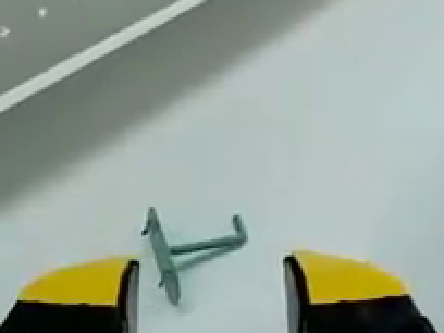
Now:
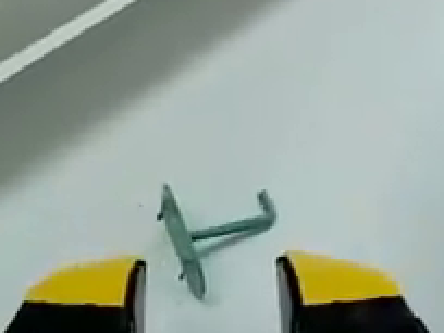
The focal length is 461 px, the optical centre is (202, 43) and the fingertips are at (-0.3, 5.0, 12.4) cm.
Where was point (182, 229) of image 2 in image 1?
[163, 244]
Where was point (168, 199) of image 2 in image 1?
[152, 218]
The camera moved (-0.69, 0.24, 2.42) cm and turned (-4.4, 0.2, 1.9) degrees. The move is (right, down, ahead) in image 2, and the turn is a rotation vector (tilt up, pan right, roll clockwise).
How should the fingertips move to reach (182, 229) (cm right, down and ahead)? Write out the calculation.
Match in image 1: (163, 244)
Lens distortion: too large to triangulate
Estimated depth ≈ 15.4 cm
Right of the camera ≈ -0.7 cm
Down from the camera ≈ 6.6 cm
Offset = (right, down, depth) − fingertips = (-0.7, 6.6, 15.4) − (-0.3, 5.0, 12.4) = (-0.4, 1.6, 3.0) cm
Is that point where the fingertips would close? no
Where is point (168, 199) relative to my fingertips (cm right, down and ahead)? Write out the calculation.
Match in image 1: (152, 218)
Lens distortion: too large to triangulate
Estimated depth ≈ 16.4 cm
Right of the camera ≈ -1.3 cm
Down from the camera ≈ 5.8 cm
Offset = (right, down, depth) − fingertips = (-1.3, 5.8, 16.4) − (-0.3, 5.0, 12.4) = (-1.0, 0.8, 4.0) cm
Is that point where the fingertips would close? no
